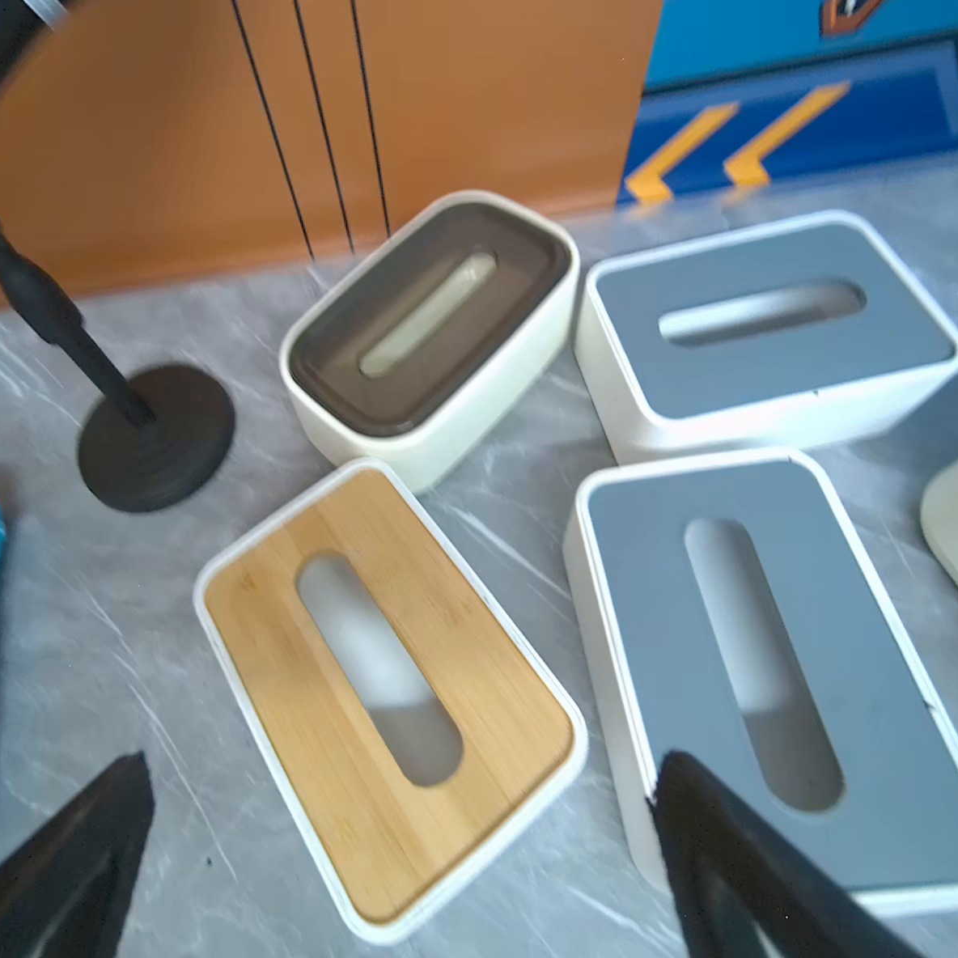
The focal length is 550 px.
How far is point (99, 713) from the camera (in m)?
0.32
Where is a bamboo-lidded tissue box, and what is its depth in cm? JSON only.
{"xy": [415, 719], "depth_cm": 25.4}
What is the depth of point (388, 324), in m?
0.34
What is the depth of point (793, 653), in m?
0.25
